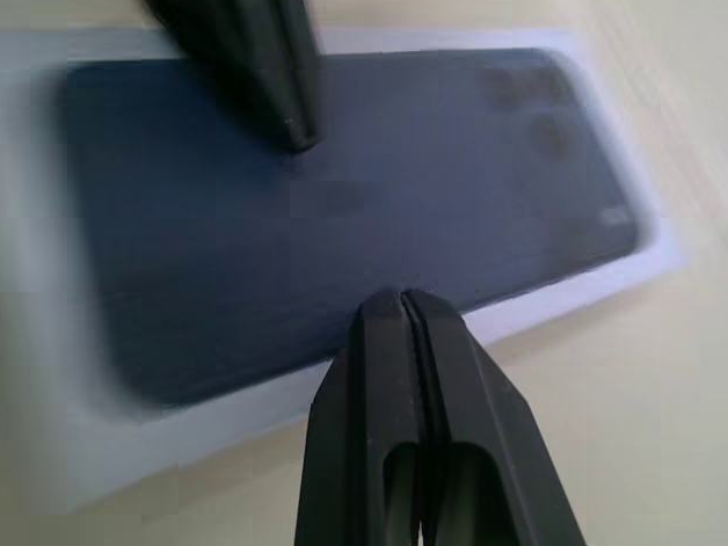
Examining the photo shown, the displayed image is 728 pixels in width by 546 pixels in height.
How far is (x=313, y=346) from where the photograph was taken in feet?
0.304

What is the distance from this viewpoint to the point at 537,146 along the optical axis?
0.459ft

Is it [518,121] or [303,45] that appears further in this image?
[518,121]

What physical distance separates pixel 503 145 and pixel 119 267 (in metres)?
0.106

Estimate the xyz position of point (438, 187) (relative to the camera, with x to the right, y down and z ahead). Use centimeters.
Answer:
(1.9, -2.2, 11.9)

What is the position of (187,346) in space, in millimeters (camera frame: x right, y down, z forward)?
(-33, 14, 84)

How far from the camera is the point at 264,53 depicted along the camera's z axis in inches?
3.57

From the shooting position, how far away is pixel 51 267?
0.081 metres

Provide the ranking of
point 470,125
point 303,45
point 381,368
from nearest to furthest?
point 381,368
point 303,45
point 470,125

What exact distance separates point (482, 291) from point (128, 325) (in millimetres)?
80

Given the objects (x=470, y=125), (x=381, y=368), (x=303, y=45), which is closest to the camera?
(x=381, y=368)

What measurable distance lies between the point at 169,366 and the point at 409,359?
0.044m

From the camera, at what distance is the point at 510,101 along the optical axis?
0.465 feet

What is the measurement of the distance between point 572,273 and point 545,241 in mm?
12

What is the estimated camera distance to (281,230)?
0.098 meters

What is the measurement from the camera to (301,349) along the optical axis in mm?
91

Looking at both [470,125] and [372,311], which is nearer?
[372,311]

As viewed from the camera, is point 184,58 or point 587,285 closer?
point 184,58

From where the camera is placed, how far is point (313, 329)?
9.4 cm

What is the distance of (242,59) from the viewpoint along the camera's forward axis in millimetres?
90

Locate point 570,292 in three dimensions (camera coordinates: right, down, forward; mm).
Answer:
(58, 6, 130)

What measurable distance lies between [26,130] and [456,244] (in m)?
0.095
